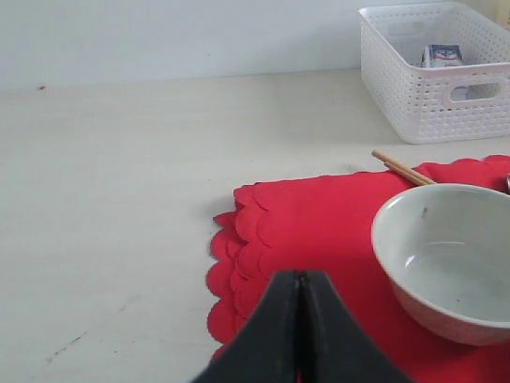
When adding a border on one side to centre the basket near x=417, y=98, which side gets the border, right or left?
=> right
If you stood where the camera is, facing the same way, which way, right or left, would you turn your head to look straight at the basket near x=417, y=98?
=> right
